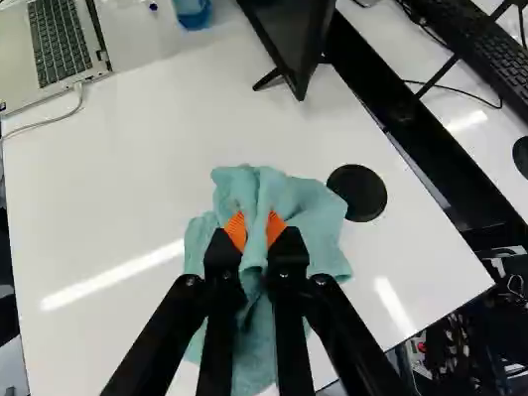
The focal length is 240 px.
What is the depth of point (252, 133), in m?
0.395
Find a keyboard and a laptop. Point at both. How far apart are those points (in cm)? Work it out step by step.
Keyboard: pixel (62, 56), depth ≈ 45.6 cm
Laptop: pixel (47, 44), depth ≈ 46.7 cm
Offset in the image plane ≈ 5.2 cm
Depth offset = 46.7 − 45.6 = 1.1 cm
Straight-line distance = √(offset in the image plane² + depth offset²) = √(5.2² + 1.1²) = 5.3 cm
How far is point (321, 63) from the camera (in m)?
0.444
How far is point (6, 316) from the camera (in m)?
0.687
